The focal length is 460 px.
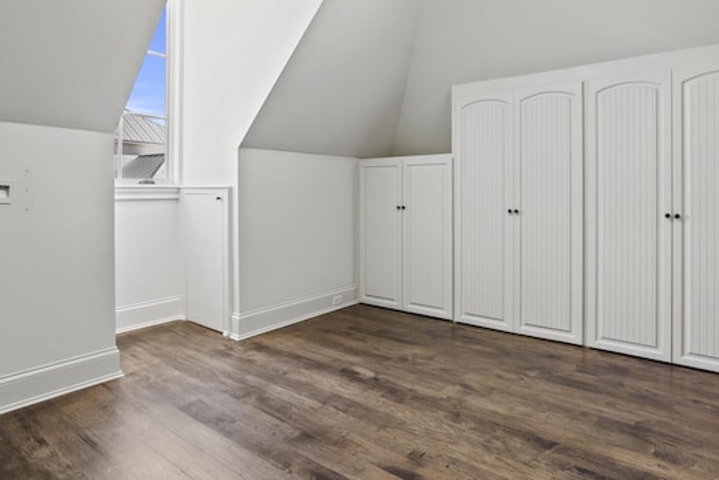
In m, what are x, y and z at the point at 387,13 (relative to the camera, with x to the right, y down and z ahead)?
(0.21, -1.71, 3.37)

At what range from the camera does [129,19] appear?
7.33ft

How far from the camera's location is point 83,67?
234 centimetres

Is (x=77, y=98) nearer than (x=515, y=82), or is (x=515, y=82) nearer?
(x=77, y=98)

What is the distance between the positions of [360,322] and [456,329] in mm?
807

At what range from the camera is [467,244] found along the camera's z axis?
12.3 ft

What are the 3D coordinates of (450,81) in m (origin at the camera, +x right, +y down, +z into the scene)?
(0.79, -1.37, 3.87)

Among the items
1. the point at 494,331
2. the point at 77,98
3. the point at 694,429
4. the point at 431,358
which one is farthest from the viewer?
the point at 494,331

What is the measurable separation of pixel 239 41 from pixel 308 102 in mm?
635

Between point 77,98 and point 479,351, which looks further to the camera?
point 479,351

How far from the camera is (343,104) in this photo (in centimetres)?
384

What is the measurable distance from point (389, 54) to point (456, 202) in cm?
135

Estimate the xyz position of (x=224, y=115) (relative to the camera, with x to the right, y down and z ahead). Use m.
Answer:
(-1.03, -0.96, 3.56)

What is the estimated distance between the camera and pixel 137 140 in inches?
151

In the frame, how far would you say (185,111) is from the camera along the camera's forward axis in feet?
12.8

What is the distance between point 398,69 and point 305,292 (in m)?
2.13

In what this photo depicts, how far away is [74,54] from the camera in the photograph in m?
2.26

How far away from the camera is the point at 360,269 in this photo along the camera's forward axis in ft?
15.0

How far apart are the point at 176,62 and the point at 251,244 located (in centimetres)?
173

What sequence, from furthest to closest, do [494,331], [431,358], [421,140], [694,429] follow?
1. [421,140]
2. [494,331]
3. [431,358]
4. [694,429]

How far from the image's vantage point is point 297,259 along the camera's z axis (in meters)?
3.98

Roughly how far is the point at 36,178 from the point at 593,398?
10.3 ft

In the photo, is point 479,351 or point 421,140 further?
point 421,140
